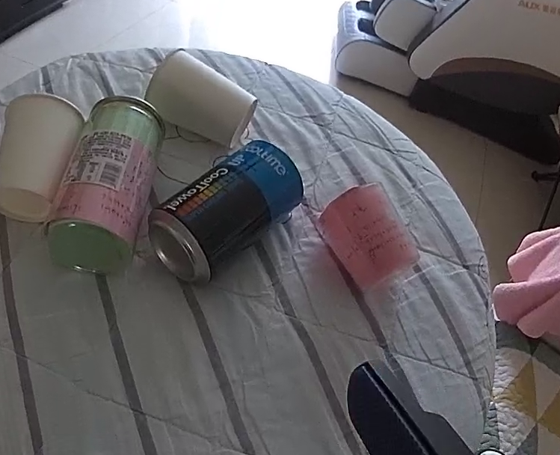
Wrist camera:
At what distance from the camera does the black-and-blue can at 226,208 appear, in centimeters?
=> around 31.2 cm
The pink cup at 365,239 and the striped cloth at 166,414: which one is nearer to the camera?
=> the striped cloth
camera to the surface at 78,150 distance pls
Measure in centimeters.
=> around 31.6 cm
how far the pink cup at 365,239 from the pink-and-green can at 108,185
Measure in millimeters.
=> around 189 mm
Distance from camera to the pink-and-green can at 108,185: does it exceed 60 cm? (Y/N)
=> N
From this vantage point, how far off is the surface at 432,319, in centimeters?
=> around 36.9 cm
